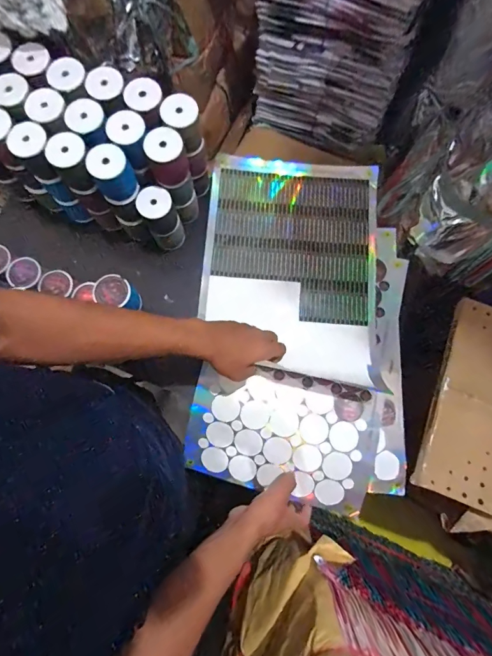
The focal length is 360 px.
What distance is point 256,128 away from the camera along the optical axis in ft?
3.73

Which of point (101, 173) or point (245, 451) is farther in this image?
point (245, 451)

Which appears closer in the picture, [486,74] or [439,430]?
[439,430]

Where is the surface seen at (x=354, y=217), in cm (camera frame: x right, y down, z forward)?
(21.2, -21.6, 69.3)

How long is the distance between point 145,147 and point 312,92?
27.20 inches

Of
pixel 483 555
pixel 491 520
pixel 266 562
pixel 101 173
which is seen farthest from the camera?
pixel 483 555

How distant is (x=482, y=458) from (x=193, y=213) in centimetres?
66.1

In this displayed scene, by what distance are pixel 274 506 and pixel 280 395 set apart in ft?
0.61

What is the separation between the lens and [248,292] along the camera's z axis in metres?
0.67

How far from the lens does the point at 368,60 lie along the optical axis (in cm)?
85.1

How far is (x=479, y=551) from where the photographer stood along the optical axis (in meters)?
1.14

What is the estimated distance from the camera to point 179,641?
14.38 inches

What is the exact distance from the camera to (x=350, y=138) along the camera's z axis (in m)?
1.04

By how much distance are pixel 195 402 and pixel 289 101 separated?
90.6 cm

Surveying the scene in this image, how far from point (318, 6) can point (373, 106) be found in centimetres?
26.5

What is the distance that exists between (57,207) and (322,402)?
60.0cm

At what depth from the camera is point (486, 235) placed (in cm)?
56.3

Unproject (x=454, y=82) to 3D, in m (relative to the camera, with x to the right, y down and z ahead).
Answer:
(0.445, -0.524, 0.755)

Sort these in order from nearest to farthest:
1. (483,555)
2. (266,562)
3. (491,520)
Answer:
(491,520), (266,562), (483,555)

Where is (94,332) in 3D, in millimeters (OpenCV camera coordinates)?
(-159, 5, 372)

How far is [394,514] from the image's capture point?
1.34 meters

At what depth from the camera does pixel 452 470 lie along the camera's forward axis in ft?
1.81

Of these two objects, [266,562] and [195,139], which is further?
[266,562]
